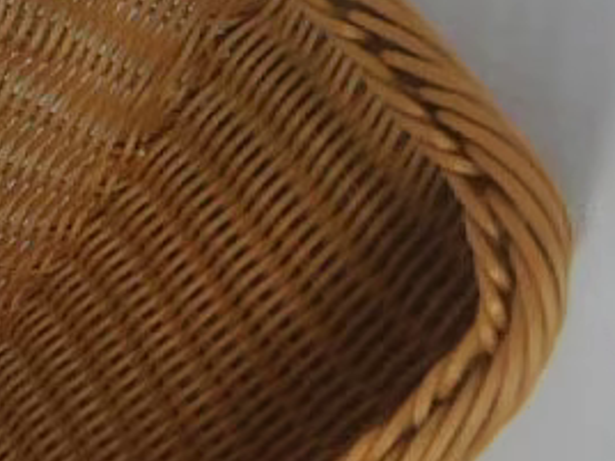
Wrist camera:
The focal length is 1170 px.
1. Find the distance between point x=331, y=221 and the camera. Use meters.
Estimated at 0.327 meters.
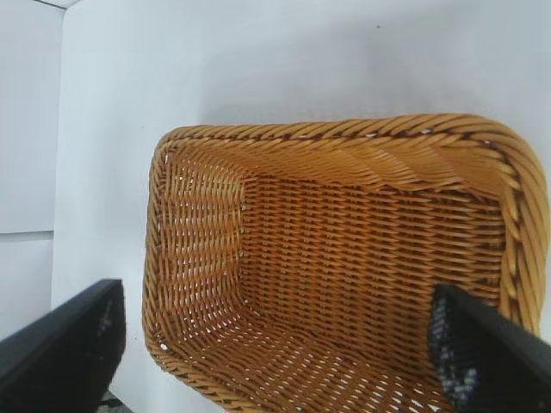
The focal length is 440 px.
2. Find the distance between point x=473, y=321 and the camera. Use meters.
Estimated at 0.100 meters.
